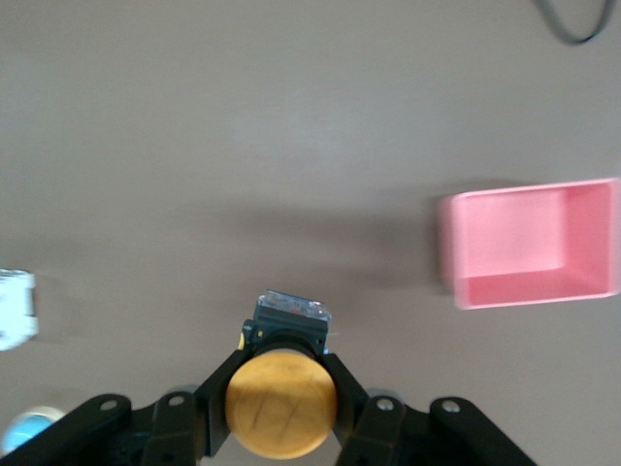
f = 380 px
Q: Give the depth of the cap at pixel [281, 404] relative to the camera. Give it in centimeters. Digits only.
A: 12.4
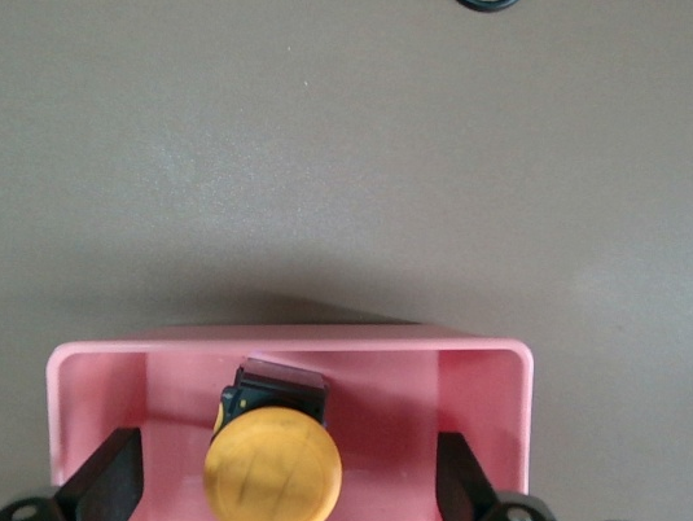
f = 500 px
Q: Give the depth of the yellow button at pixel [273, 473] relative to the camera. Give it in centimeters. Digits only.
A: 13.7
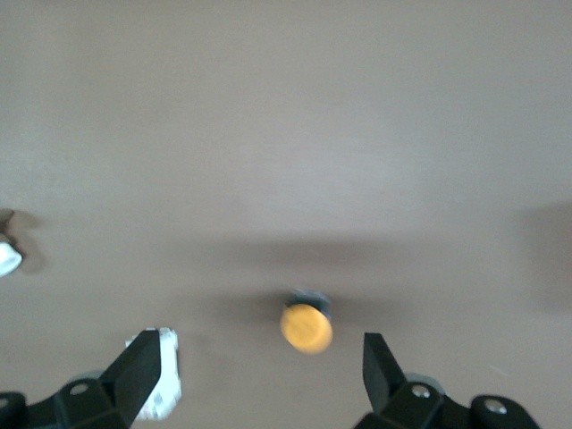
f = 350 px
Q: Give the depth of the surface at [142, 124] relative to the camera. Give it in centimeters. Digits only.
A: 39.5
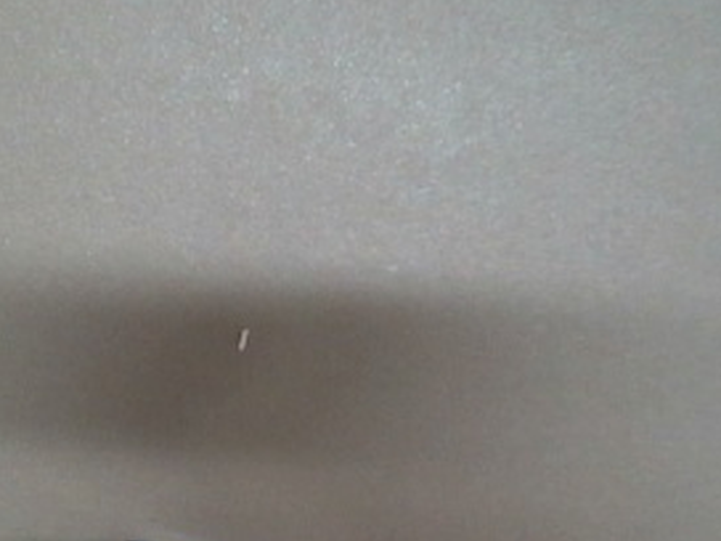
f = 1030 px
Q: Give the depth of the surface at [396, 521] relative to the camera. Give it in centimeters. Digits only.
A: 19.8
